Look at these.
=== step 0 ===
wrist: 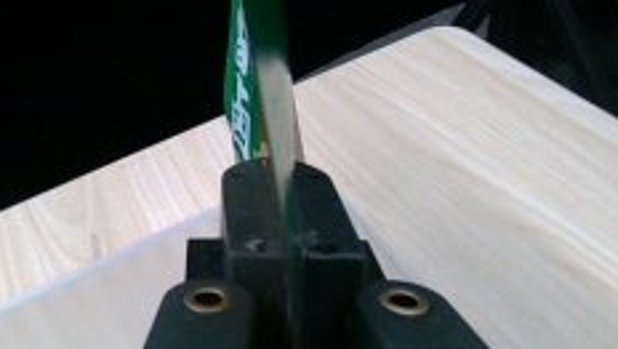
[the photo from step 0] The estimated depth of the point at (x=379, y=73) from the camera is 48.9 centimeters.
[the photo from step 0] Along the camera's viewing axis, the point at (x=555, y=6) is 128.7 centimeters out.
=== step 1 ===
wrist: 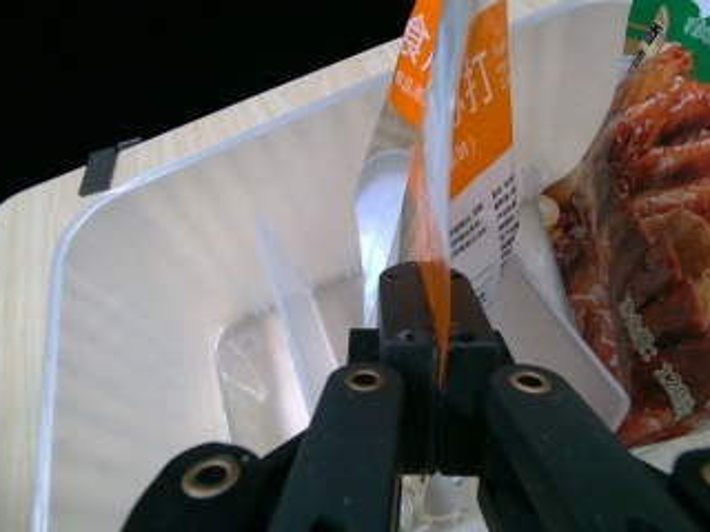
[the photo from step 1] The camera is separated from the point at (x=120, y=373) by 17.0 centimeters.
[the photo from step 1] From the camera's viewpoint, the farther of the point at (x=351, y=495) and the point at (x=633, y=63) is the point at (x=633, y=63).
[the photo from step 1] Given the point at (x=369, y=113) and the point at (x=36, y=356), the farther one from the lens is the point at (x=36, y=356).
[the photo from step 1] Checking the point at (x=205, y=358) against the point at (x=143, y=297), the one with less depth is the point at (x=143, y=297).
